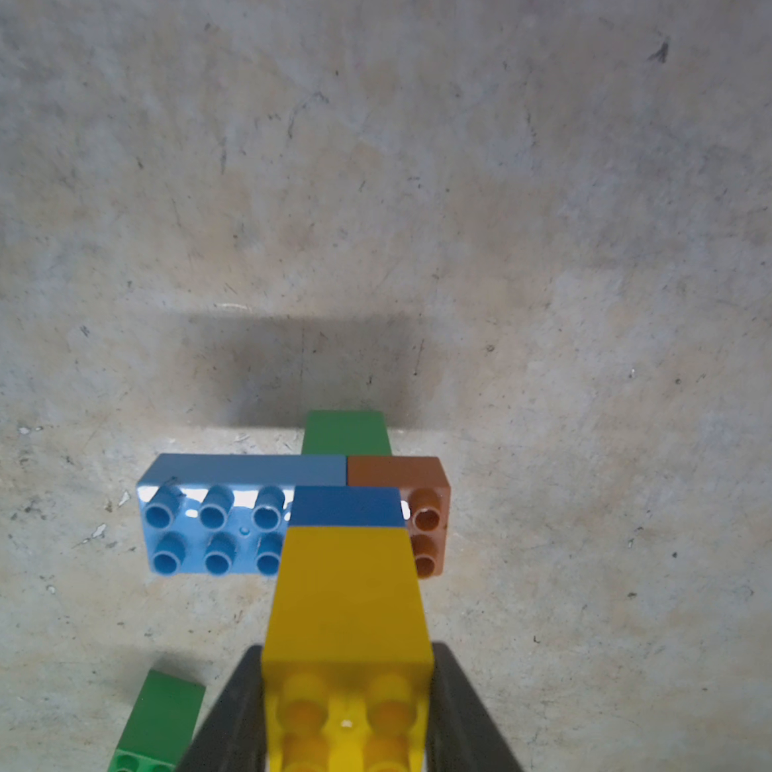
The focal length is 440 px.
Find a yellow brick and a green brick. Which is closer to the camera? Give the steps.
Yellow brick: at (349, 660), depth ≈ 8.3 cm
Green brick: at (340, 431), depth ≈ 17.5 cm
Depths: 8.3 < 17.5
Answer: yellow brick
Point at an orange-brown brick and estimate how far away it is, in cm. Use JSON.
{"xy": [415, 475], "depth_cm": 14.6}
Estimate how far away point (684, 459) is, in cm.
20.0
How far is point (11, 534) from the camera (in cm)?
20.9
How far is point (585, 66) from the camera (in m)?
0.149
